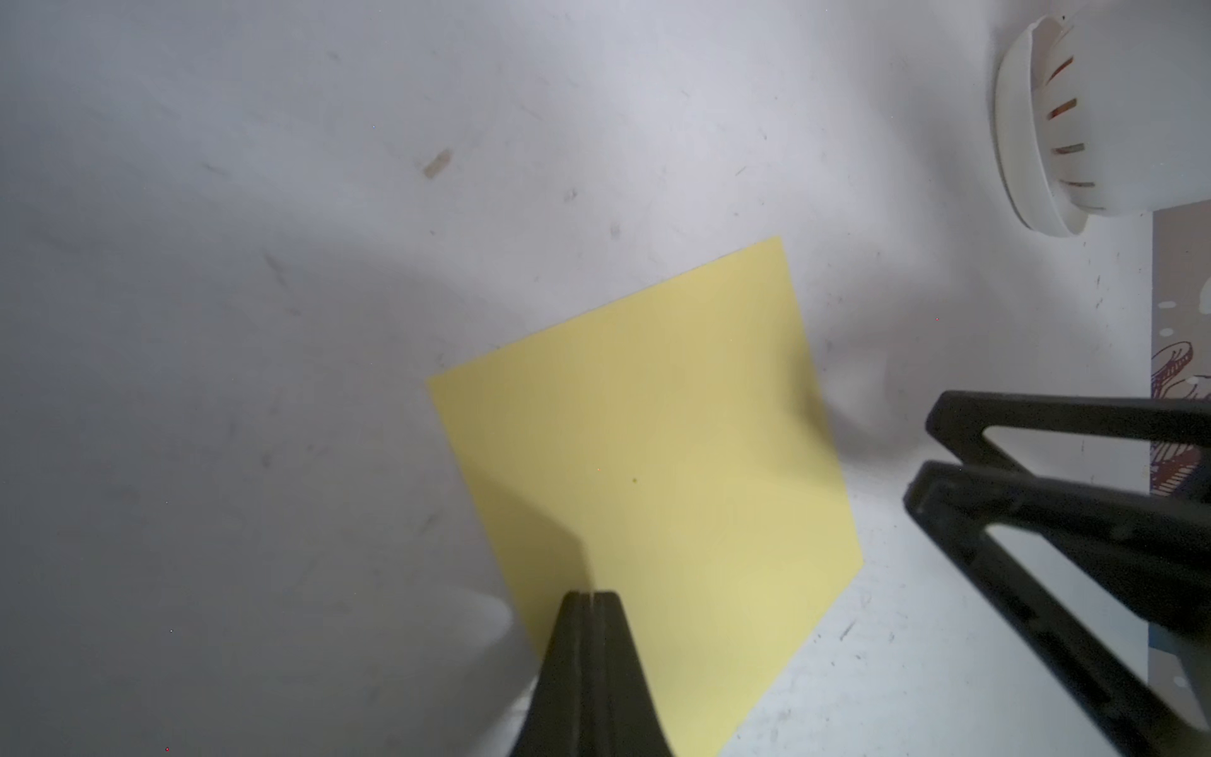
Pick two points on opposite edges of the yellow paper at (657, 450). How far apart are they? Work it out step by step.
Real size ~ 11.8 cm
Opposite edges: (601, 308), (756, 701)
Apparent size = sqrt((756 - 601)**2 + (701 - 308)**2) = 422 px
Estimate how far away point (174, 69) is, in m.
0.065
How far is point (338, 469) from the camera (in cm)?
7.6
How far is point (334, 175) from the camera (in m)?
0.075
